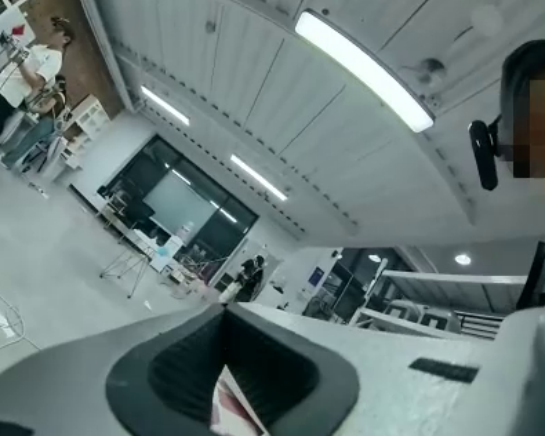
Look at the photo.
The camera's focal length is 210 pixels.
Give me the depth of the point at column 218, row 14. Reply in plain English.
Seen from the camera, the point at column 218, row 14 lies at a depth of 162 centimetres.
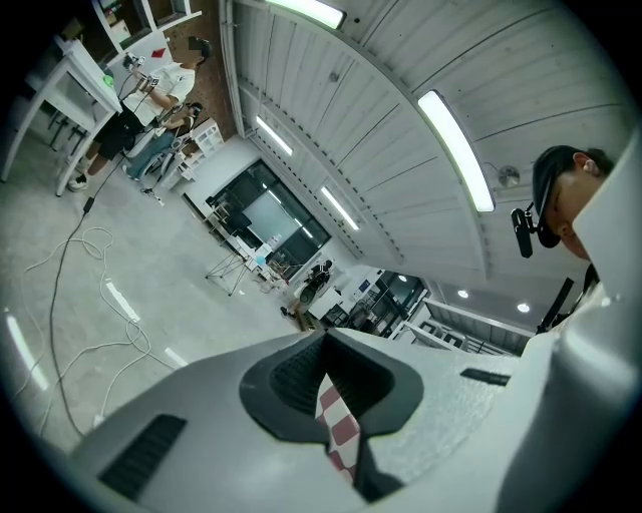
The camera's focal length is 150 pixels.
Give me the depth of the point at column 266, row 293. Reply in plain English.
Seen from the camera, the point at column 266, row 293 lies at a depth of 359 centimetres.
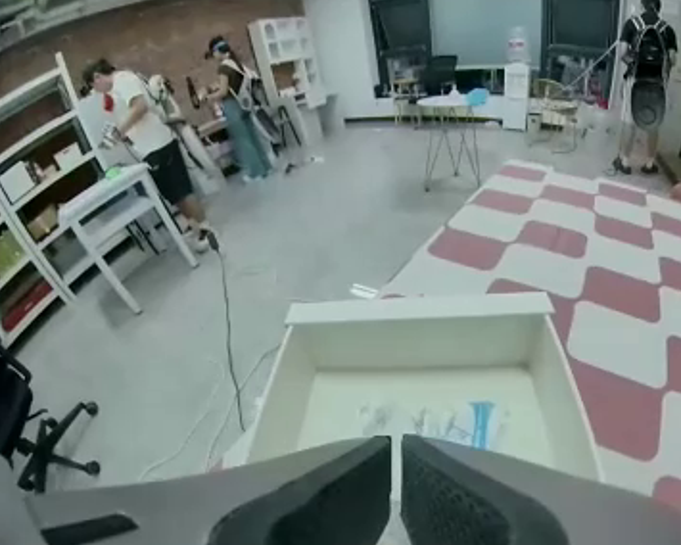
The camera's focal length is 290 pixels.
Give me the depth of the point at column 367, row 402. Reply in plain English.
Seen from the camera, the point at column 367, row 402 lies at a depth of 20 centimetres.
